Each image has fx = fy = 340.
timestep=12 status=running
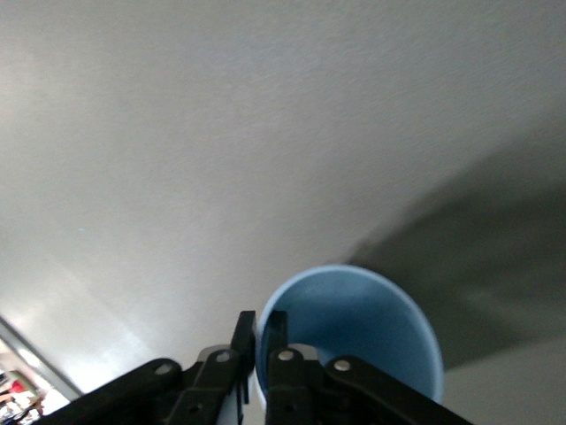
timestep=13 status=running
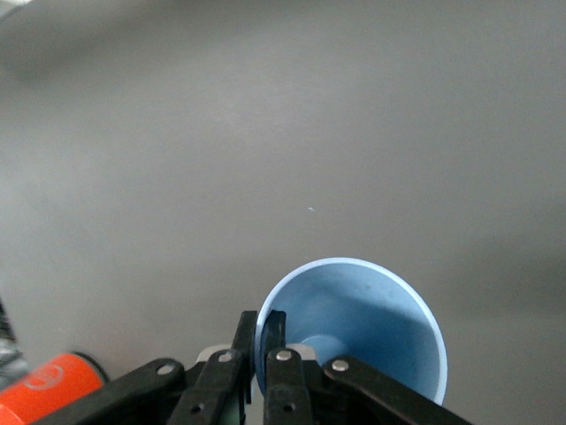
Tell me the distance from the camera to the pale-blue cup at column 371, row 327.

189 mm from the camera.

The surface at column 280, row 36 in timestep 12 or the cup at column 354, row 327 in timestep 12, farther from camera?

The cup at column 354, row 327 in timestep 12 is more distant.

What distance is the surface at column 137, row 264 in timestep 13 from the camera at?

The camera is 680 mm from the surface at column 137, row 264 in timestep 13.

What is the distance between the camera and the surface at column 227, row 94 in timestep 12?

166 mm or so.

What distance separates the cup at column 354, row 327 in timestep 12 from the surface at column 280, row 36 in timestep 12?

148 mm

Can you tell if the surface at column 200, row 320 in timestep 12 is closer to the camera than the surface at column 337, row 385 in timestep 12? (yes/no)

No

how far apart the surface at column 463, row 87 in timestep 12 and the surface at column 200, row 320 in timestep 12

roughly 285 mm

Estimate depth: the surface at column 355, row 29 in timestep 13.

About 439 mm from the camera.

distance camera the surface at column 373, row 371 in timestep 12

Close to 109 mm.

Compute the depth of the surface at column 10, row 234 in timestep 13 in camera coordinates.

Looks like 821 mm.

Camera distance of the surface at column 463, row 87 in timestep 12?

It's roughly 114 mm from the lens.

